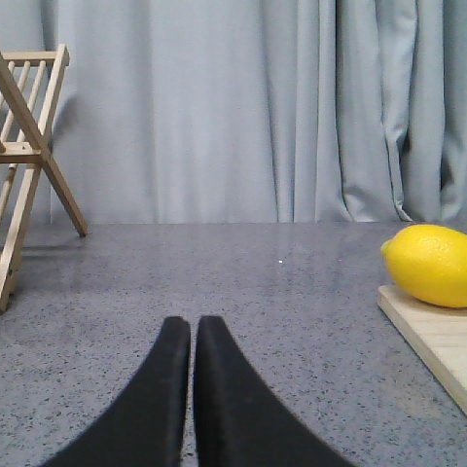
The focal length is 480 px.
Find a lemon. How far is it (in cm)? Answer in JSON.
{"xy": [434, 262], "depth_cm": 37.6}
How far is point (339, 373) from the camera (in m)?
0.338
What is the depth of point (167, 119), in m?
0.774
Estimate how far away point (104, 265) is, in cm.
58.7
